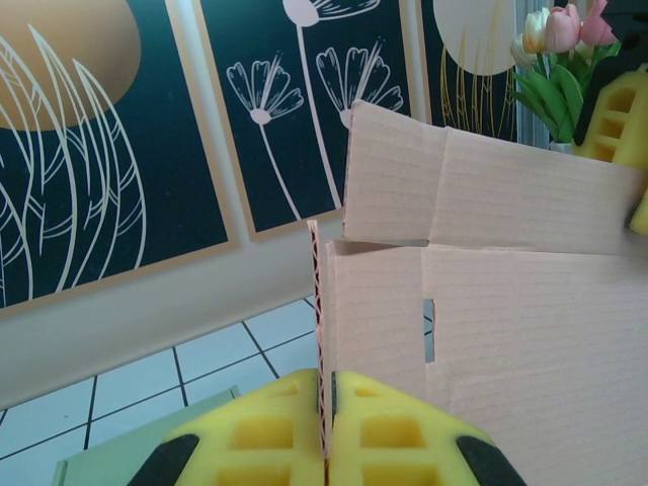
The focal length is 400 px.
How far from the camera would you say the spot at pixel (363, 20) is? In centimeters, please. 60.8 cm
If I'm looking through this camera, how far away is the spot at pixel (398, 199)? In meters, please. 0.121 m
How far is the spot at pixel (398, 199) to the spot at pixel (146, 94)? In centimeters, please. 49.3 cm
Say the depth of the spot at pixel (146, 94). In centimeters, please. 50.8 cm
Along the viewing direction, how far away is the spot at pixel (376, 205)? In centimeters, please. 11.7 cm
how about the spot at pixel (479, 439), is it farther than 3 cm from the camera yes
